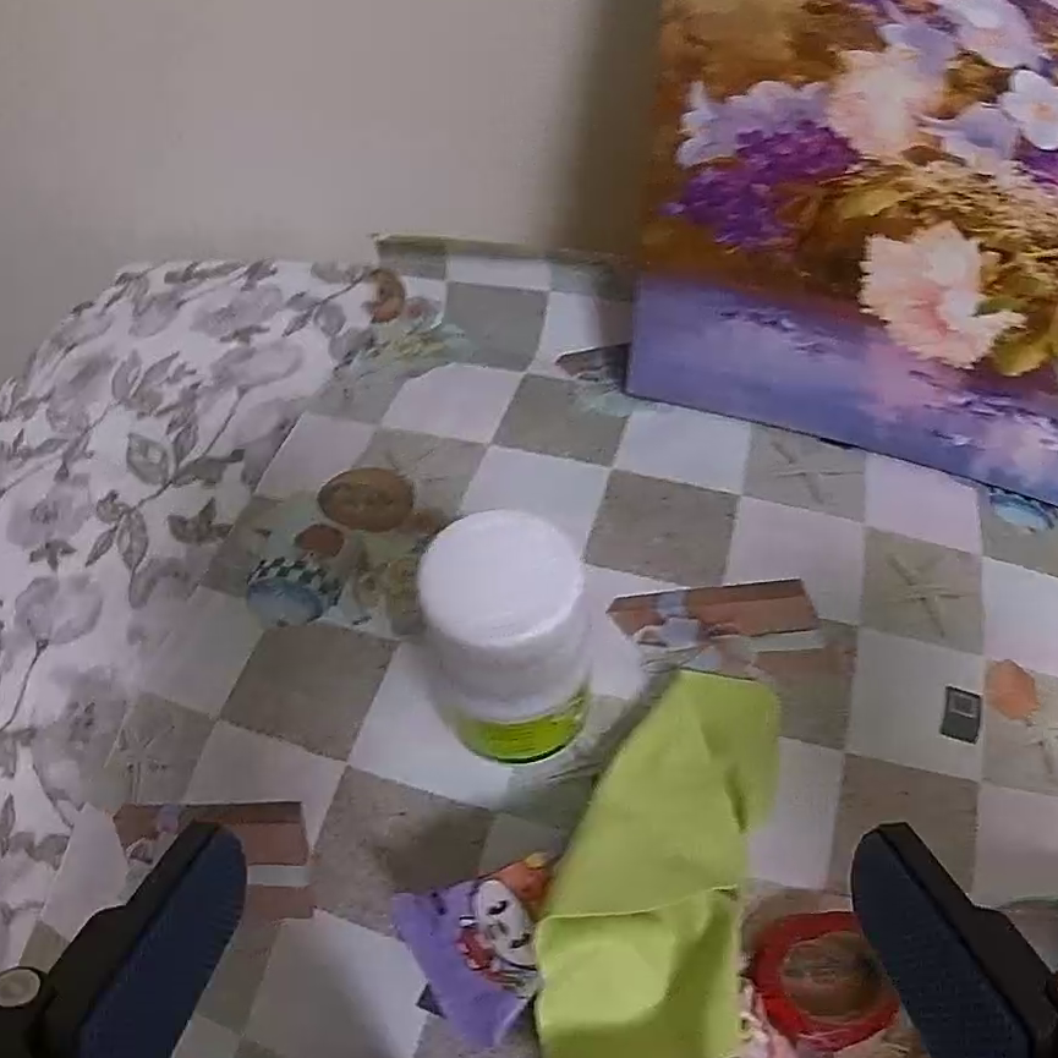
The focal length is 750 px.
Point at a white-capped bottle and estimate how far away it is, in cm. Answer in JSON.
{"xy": [503, 634], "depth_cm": 21.5}
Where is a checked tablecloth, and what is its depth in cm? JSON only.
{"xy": [805, 510], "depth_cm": 35.9}
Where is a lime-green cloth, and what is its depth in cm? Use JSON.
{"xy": [656, 878], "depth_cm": 24.5}
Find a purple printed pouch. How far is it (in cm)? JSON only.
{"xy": [467, 938], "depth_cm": 22.9}
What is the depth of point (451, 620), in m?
0.218
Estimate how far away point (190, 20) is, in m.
0.362
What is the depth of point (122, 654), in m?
0.334
